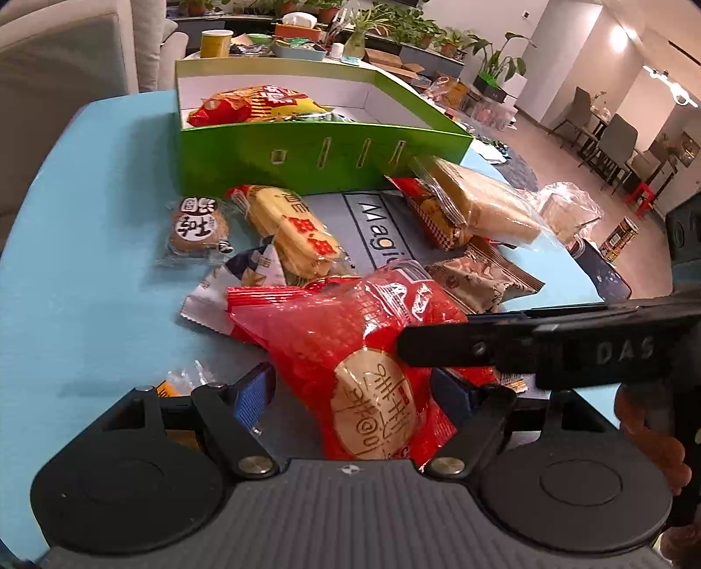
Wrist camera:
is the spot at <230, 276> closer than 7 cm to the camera no
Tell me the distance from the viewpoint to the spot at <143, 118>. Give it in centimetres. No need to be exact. 29
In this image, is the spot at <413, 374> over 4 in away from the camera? yes
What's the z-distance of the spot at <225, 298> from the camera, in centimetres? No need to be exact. 16
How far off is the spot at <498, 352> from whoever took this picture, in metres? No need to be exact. 0.10
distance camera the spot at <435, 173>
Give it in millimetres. 261
